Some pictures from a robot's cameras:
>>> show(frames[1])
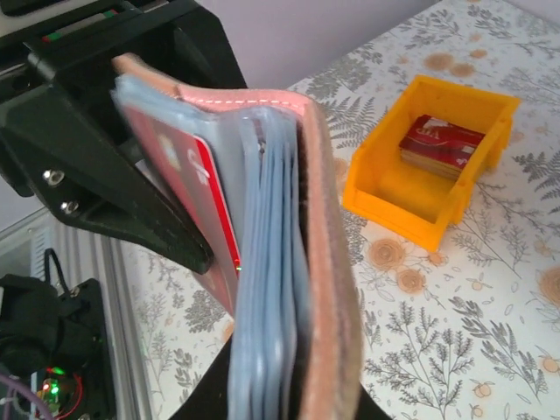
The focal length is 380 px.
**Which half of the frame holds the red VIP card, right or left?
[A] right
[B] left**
[B]

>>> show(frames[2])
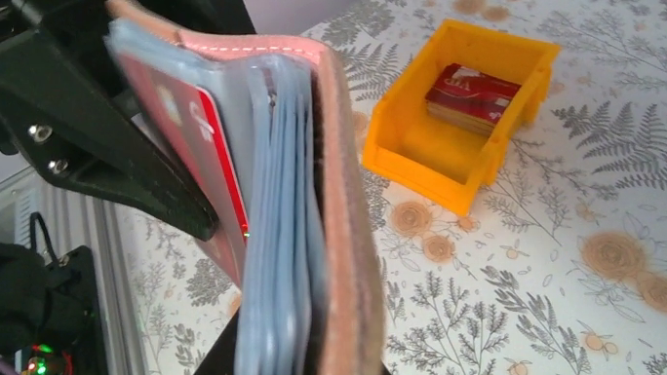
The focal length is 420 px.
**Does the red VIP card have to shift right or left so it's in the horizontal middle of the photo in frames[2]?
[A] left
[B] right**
[B]

